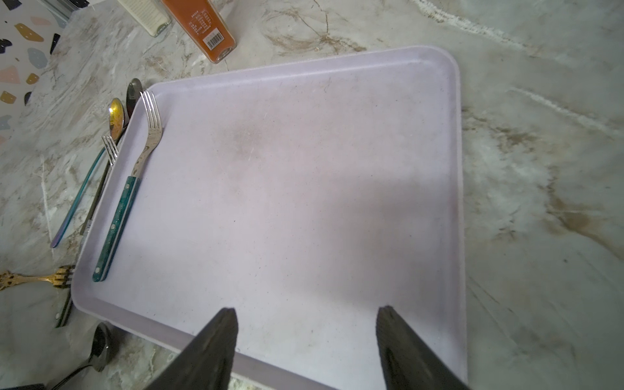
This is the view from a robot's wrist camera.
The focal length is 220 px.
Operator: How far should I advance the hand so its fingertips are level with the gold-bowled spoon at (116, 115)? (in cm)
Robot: 25.5 centimeters in the pointing direction.
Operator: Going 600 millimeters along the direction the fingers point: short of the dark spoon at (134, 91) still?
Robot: No.
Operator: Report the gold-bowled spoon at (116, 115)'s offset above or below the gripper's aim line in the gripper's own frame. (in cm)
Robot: It's 4.3 centimeters up.
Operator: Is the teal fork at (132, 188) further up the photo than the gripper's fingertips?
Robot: Yes.
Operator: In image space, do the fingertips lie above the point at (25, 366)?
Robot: Yes.
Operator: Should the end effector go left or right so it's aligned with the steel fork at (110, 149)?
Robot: Looks like left.
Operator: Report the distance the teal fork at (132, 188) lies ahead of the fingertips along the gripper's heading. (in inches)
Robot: Roughly 6.8 inches.
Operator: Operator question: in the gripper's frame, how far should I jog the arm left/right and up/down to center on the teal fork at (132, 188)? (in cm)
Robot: Aligning the claw with the teal fork at (132, 188) in the gripper's frame takes 21.3 centimeters left and 2.4 centimeters down.
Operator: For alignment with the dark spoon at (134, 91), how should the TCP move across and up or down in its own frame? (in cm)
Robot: Move the gripper 24.6 centimeters left and 7.1 centimeters up.
